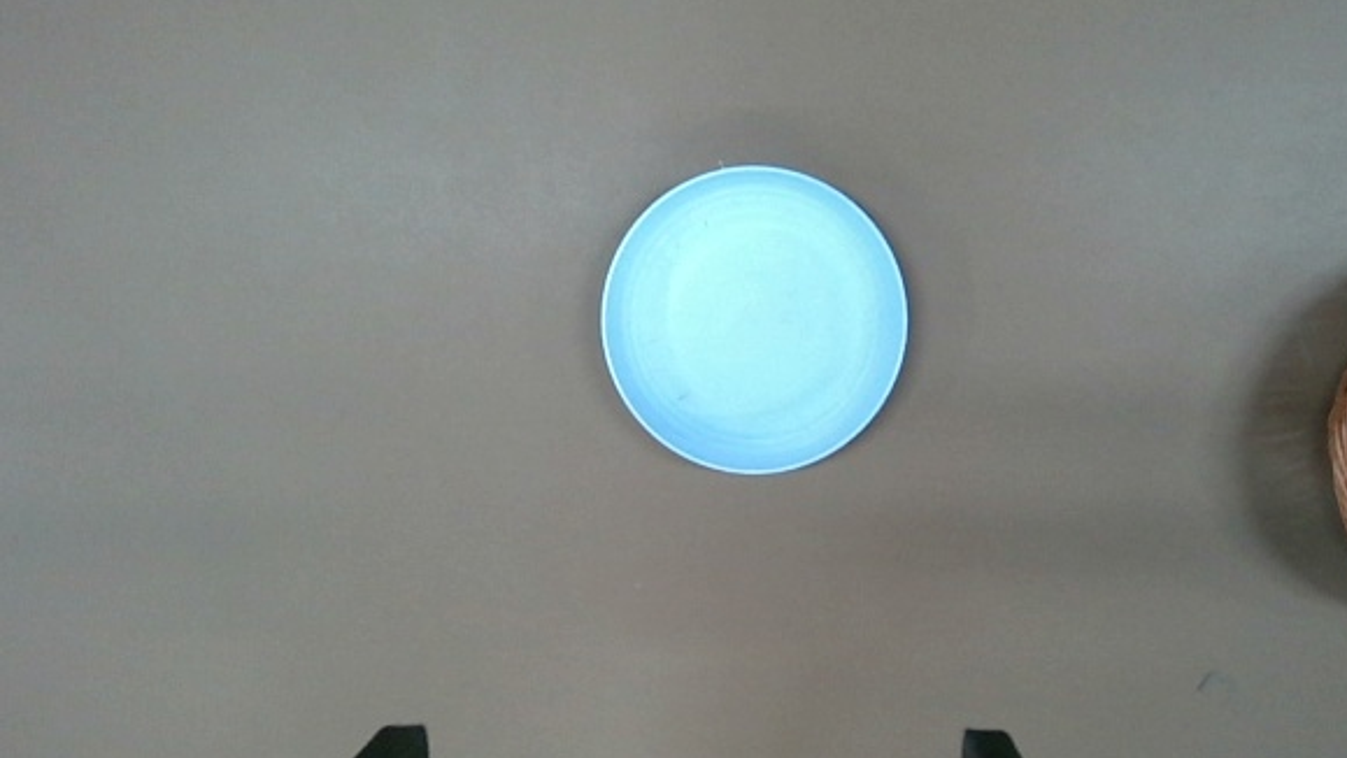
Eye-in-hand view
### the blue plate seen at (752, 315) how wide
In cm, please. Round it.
around 20 cm

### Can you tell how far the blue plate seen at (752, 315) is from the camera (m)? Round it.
around 0.60 m

